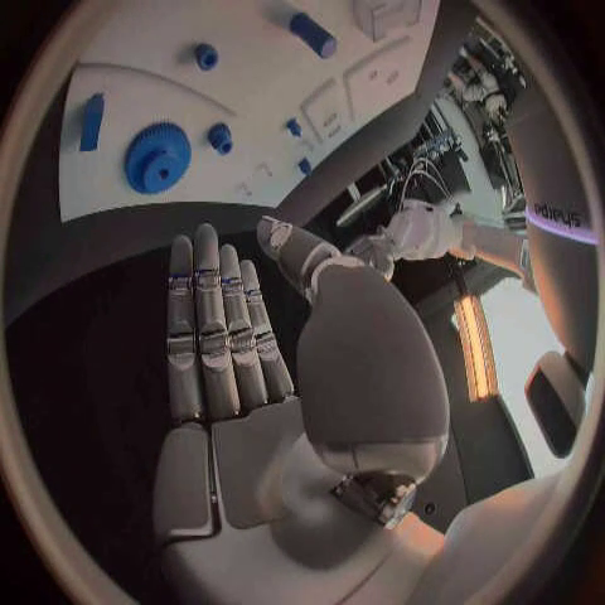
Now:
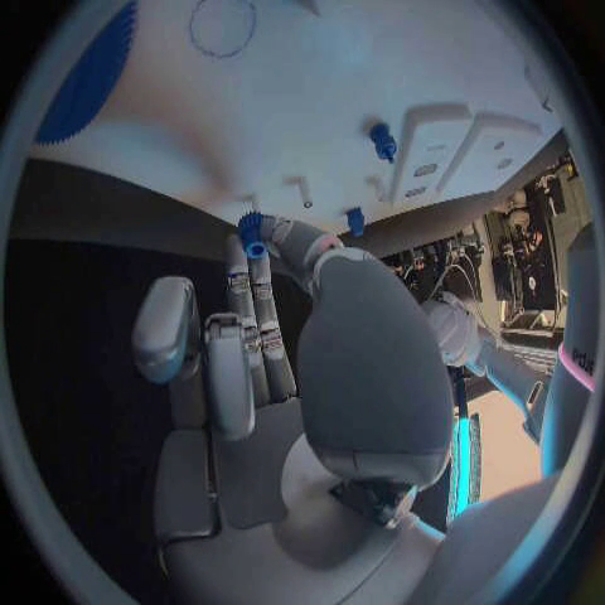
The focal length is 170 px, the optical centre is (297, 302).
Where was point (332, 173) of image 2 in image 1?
[277, 152]
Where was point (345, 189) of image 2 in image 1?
[290, 154]
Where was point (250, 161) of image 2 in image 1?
[236, 170]
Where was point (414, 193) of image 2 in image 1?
[337, 132]
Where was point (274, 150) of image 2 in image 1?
[246, 160]
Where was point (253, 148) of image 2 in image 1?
[237, 164]
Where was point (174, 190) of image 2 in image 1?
[204, 198]
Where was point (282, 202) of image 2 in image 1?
[258, 179]
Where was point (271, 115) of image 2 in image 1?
[240, 149]
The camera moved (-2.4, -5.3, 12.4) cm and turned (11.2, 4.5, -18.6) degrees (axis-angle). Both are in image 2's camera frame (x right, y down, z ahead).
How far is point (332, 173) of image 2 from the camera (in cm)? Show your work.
Match in image 1: (277, 152)
Lens distortion: too large to triangulate
Estimated depth ≈ 12.3 cm
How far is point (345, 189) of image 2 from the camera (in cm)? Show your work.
Match in image 1: (290, 154)
Lens distortion: too large to triangulate
Estimated depth ≈ 14.8 cm
